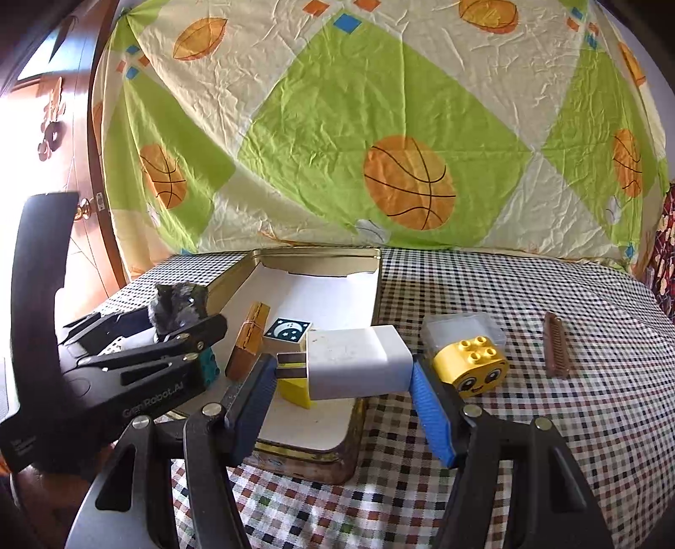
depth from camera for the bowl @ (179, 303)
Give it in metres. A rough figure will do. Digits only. 0.16
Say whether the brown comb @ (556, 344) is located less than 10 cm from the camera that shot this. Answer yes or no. No
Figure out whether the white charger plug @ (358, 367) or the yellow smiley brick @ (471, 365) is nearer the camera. white charger plug
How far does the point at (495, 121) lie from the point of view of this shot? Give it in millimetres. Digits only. 305
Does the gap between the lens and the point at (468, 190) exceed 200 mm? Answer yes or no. Yes
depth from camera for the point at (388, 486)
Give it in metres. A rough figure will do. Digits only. 0.13
